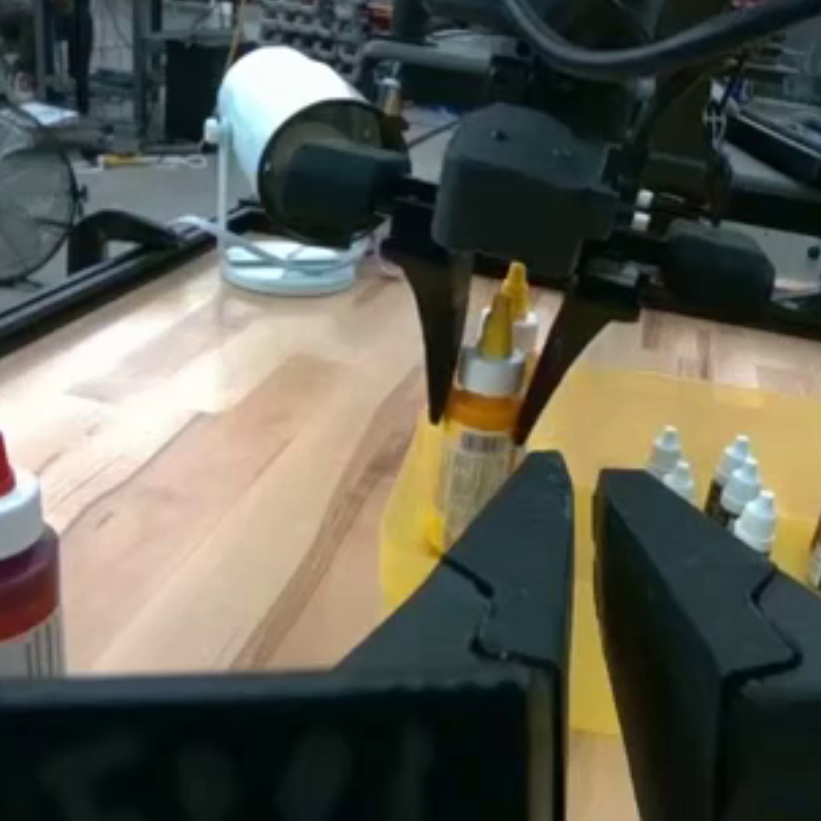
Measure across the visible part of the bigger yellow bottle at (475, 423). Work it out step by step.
True size: about 2.9 cm
Endpoints: (444, 418), (514, 429)
Size in the image = sqrt((514 - 444)^2 + (429 - 418)^2) = 71 px
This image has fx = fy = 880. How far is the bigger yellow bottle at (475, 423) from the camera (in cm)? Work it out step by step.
Distance from the camera = focal length * true size / size in the image = 880 * 2.9 / 71 = 35.9 cm
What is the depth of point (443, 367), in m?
0.353
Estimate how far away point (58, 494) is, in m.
0.414
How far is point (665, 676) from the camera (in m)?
0.074
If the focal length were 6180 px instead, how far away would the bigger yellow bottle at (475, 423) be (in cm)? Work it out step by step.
Distance from the camera = focal length * true size / size in the image = 6180 * 2.9 / 71 = 252.4 cm
